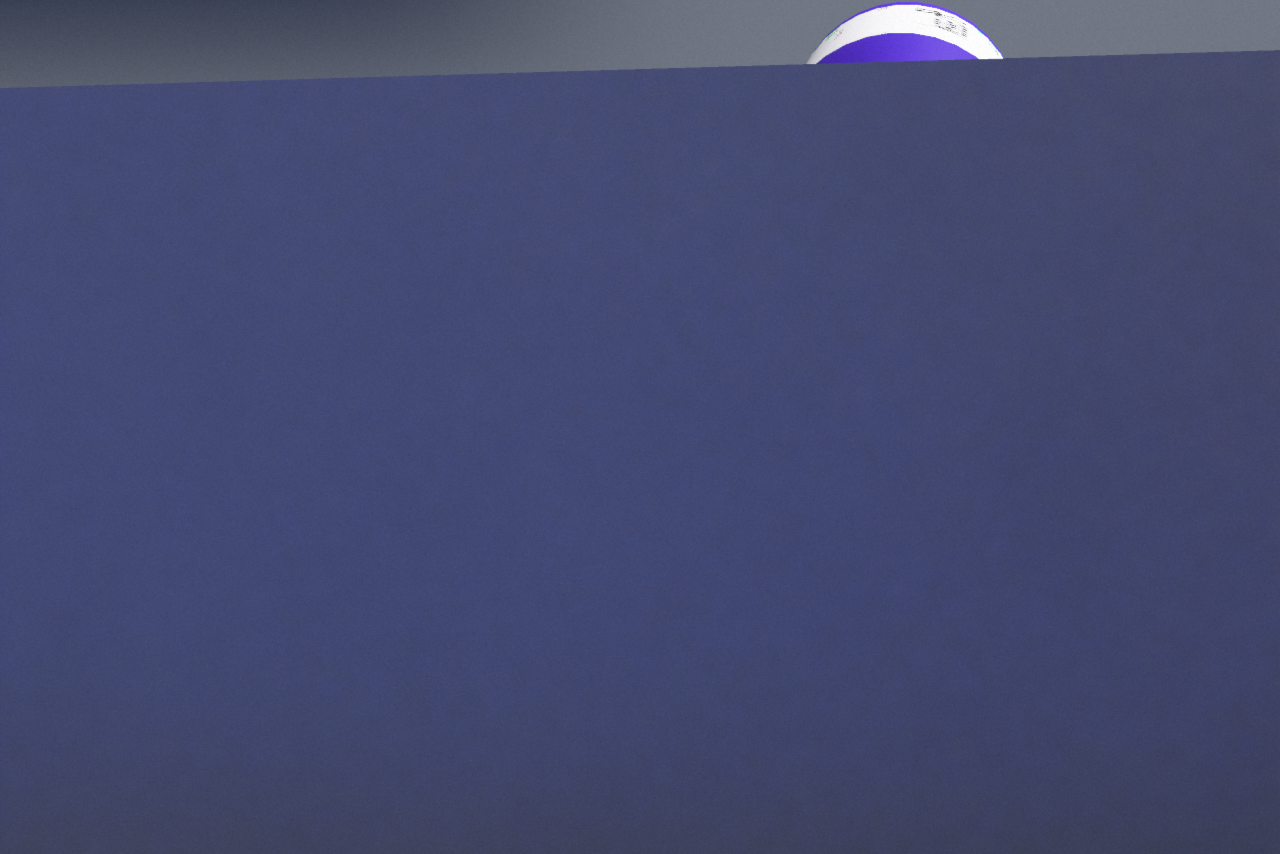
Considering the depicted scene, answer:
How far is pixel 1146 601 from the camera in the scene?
0.583 meters

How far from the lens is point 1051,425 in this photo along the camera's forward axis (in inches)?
22.94

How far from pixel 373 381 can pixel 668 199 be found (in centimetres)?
7.0

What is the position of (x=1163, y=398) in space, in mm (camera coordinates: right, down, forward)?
(102, -6, 580)

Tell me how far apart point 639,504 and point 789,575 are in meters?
0.033

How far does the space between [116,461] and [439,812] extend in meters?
0.097

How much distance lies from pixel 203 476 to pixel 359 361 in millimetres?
40

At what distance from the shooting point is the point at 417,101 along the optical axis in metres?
0.593

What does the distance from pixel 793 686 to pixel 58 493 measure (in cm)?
15.5

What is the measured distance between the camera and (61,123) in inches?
23.68

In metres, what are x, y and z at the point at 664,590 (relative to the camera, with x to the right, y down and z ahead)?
(0.005, 0.033, 0.594)

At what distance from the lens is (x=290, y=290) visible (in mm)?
599

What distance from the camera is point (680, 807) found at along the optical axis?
0.598m

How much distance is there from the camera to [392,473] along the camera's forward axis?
59.9 centimetres

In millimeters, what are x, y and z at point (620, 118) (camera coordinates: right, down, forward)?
(-4, -61, 588)

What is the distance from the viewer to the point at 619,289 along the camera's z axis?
1.938ft

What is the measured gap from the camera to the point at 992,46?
0.799 meters
